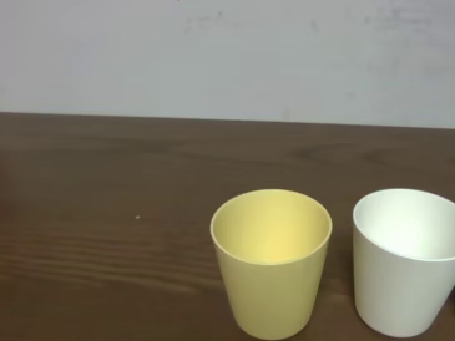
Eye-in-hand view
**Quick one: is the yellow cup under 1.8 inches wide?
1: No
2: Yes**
1

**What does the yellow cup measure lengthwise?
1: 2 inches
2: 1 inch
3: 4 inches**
3

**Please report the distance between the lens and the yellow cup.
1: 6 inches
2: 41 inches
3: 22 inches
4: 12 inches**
4

